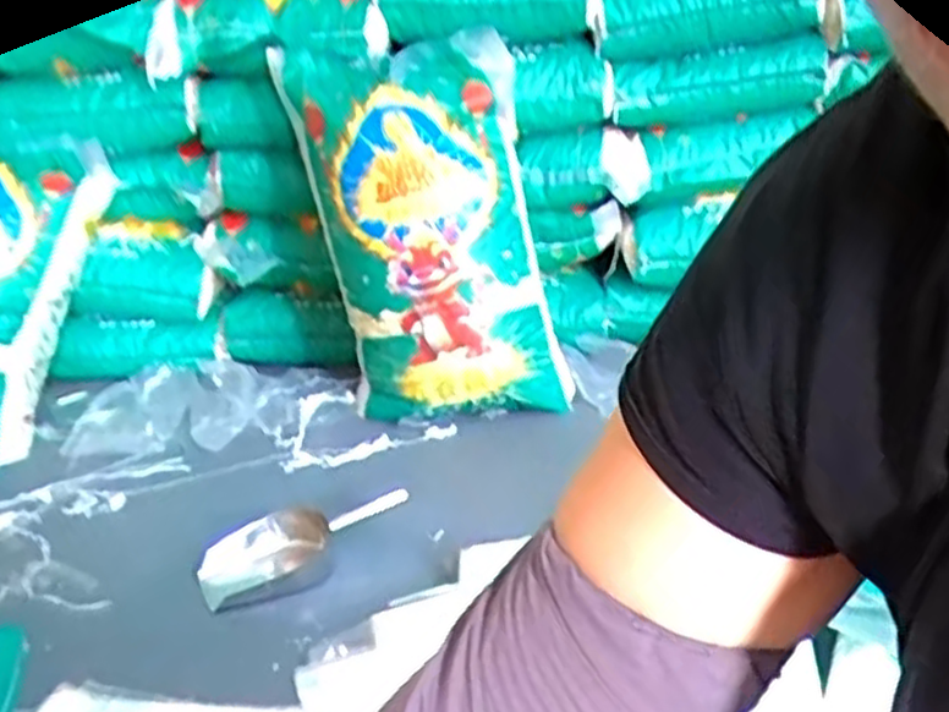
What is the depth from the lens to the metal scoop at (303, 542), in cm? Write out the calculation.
Edge pixels: (198, 583), (408, 499)
Actual span across the view ~ 29.2 cm
Span in pixels = sqrt((408 - 198)**2 + (583 - 499)**2) = 226 px
Focal length ~ 930 px
Depth = focal length * actual span / span in pixels = 930 * 29.2 / 226 = 120.2 cm
